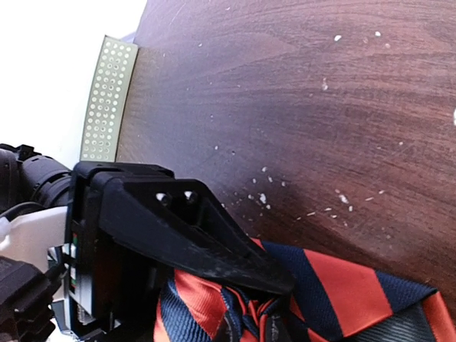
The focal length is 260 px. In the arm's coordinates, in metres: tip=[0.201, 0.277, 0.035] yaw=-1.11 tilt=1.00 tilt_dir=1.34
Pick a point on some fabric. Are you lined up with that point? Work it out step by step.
Fabric: pixel (351, 314)
Going straight down, the gripper lands at: (291, 309)
Gap right in the image ≈ 0.029 m
Gap up in the image ≈ 0.002 m
Image right, in the arm's axes = (cos(yaw), sin(yaw)) = (cos(-1.11), sin(-1.11)) = (0.445, -0.896)
Image up, in the arm's axes = (-sin(yaw), cos(yaw)) = (0.896, 0.445)
Move = gap right × image right + gap up × image up = 0.029 × (0.445, -0.896) + 0.002 × (0.896, 0.445) = (0.015, -0.025) m
New position = tip + move = (0.201, 0.277) + (0.015, -0.025) = (0.216, 0.252) m
Length of the move = √(0.015² + (-0.025)²) = 0.029 m
Lined up (within 0.02 m)? 0.029 ≥ 0.02, so no
